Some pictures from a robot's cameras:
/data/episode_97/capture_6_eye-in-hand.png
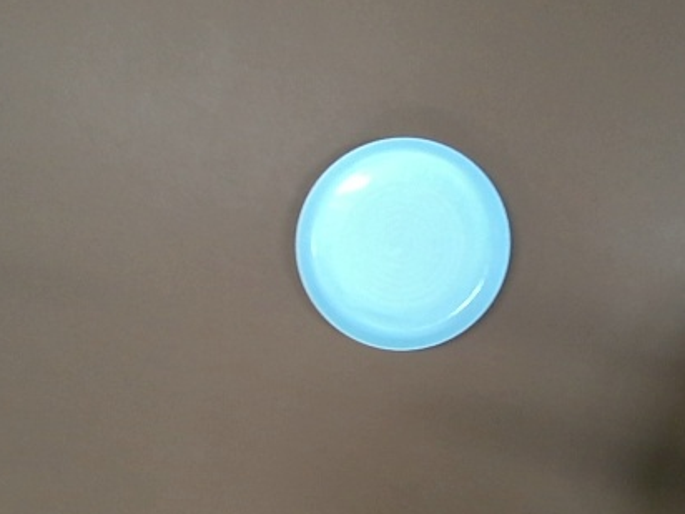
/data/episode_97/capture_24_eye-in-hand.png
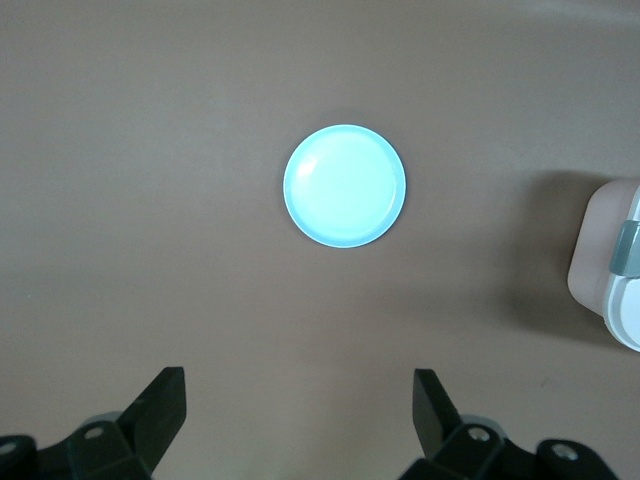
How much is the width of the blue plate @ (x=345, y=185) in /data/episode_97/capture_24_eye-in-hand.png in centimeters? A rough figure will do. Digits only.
19

